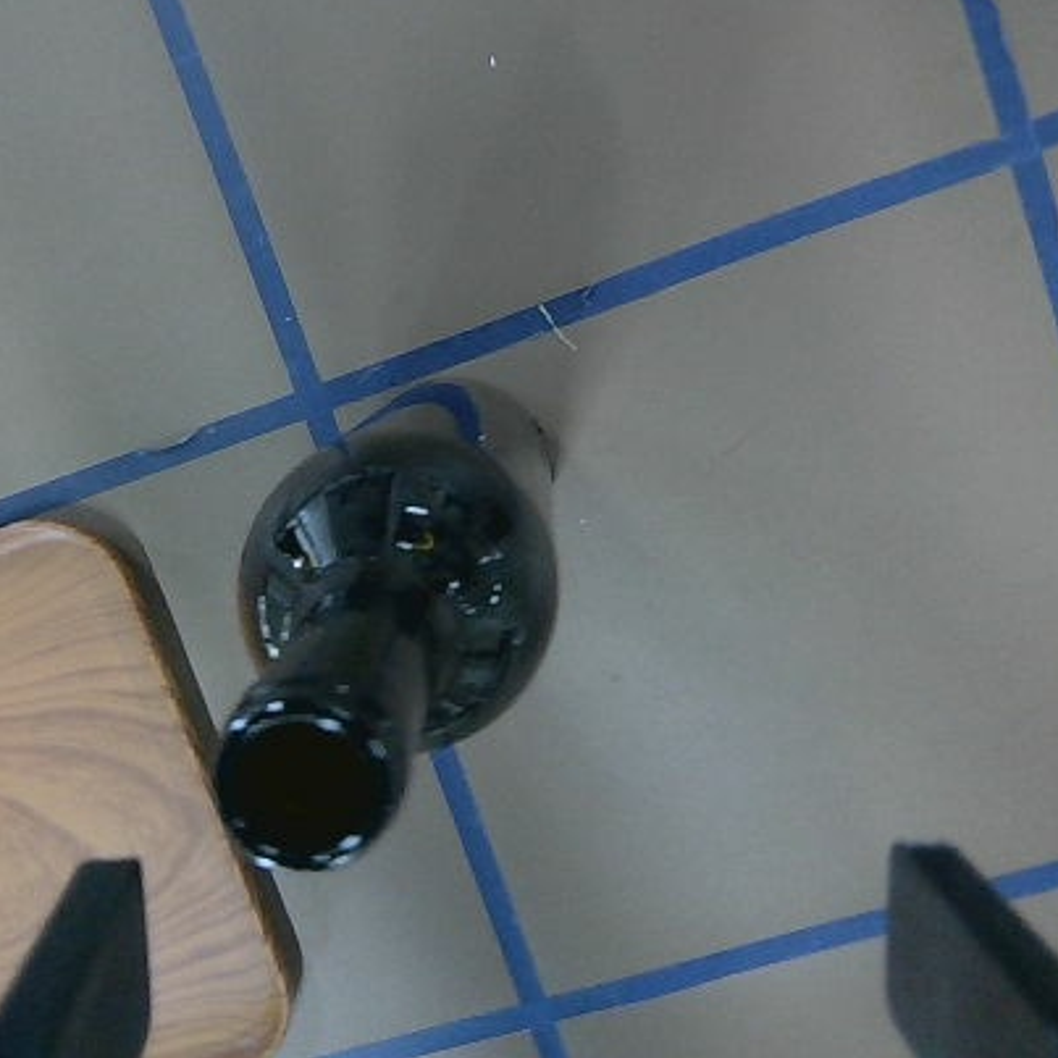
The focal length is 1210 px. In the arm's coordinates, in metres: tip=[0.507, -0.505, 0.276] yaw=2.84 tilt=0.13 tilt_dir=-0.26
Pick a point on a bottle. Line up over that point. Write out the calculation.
Bottle: at (350, 626)
Spot straight below the gripper: (542, 624)
Error right in the image ≈ -0.035 m
Error up in the image ≈ 0.012 m
Image right, in the arm's axes = (cos(yaw), sin(yaw)) = (cos(2.84), sin(2.84)) = (-0.955, 0.297)
Image up, in the arm's axes = (-sin(yaw), cos(yaw)) = (-0.297, -0.955)
Move = error right × image right + error up × image up = -0.035 × (-0.955, 0.297) + 0.012 × (-0.297, -0.955) = (0.030, -0.022) m
Goal = tip + move = (0.507, -0.505) + (0.030, -0.022) = (0.537, -0.527) m
Length of the move = √(0.030² + (-0.022)²) = 0.037 m
Lined up to begin with (within 0.02 m)? 0.037 ≥ 0.02, so no
